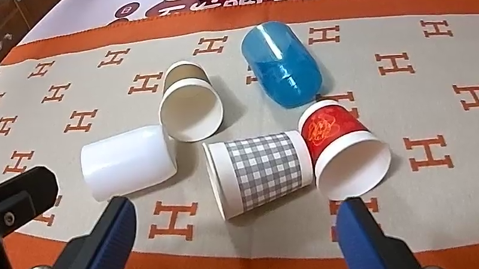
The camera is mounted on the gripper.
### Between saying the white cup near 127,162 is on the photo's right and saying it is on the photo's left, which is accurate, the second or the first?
the second

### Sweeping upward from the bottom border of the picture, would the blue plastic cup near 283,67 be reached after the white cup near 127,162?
yes

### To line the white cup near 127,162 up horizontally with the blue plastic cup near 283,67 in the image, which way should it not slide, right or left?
left

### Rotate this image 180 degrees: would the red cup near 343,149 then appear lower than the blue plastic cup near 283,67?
no

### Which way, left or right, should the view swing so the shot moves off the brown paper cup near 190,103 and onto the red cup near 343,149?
right

